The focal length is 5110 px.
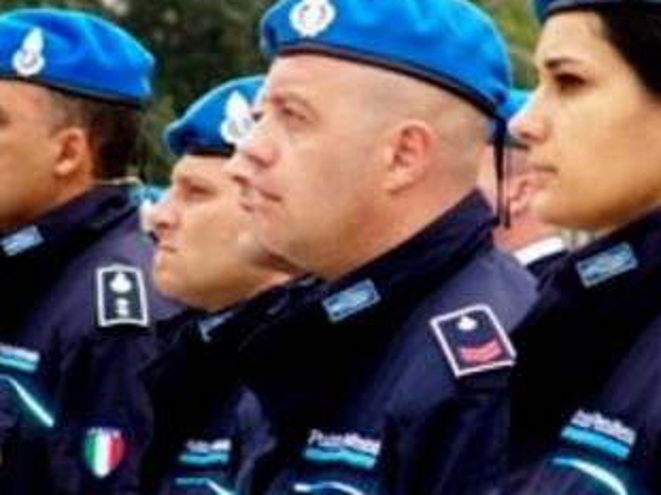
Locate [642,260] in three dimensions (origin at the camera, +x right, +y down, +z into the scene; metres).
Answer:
(0.49, 0.02, 7.99)

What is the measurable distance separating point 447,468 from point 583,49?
0.84 m

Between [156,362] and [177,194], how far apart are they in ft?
2.92

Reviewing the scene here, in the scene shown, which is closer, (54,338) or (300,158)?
(300,158)

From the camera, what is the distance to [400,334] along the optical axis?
29.2 feet

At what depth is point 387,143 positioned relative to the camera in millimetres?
9038

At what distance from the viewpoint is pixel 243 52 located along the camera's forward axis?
22411 millimetres

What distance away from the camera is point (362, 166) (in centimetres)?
902

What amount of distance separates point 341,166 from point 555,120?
99cm

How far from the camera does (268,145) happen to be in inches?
356

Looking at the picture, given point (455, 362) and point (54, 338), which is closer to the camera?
point (455, 362)

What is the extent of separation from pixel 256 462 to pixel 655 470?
141 cm

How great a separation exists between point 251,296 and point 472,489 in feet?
7.50

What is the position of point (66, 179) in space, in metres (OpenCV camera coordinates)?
(-0.61, -0.16, 11.77)

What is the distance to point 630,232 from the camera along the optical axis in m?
8.03

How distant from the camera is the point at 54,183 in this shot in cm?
1176

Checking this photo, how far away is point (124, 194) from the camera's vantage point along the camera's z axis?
11.8 m

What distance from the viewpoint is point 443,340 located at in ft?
28.9

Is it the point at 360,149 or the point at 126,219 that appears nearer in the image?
the point at 360,149

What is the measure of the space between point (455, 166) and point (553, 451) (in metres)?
1.23

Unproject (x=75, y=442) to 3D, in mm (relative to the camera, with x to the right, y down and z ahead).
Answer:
(-555, 426, 11141)
